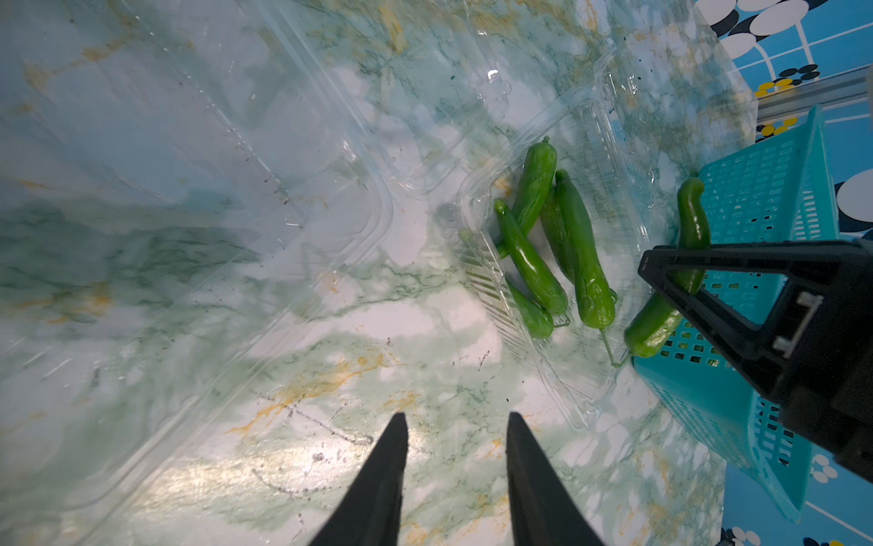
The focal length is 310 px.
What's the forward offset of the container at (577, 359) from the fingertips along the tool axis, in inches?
5.7 inches.

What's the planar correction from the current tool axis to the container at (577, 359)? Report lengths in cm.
Right 11.5 centimetres, then down 11.5 centimetres.

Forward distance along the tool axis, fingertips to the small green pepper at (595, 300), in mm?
113 millimetres.

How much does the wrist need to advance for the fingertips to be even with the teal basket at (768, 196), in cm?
23.2 centimetres.

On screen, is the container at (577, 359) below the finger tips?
No.

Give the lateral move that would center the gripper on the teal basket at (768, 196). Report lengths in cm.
Right 31.5 centimetres.

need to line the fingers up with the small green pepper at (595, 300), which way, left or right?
Right.

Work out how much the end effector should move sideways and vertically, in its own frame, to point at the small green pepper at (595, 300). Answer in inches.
Right 3.9 inches, then down 1.3 inches.

